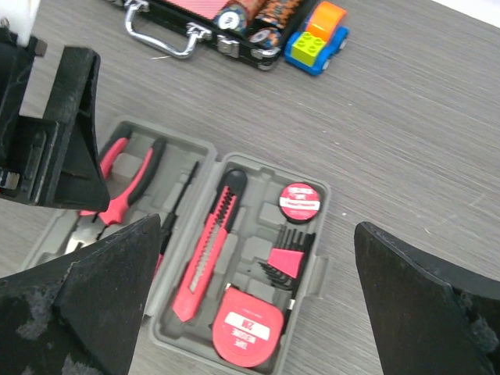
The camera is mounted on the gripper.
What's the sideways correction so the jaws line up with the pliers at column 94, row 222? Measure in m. 0.163 m to the left, roughly.
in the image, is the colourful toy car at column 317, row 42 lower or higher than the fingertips The colourful toy car at column 317, row 42 is higher in the image.
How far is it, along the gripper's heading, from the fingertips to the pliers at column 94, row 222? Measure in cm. Still 10.2 cm.
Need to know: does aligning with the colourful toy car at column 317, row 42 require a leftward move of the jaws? No.
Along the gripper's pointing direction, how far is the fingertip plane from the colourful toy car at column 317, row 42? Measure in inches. Something like 13.0 in.
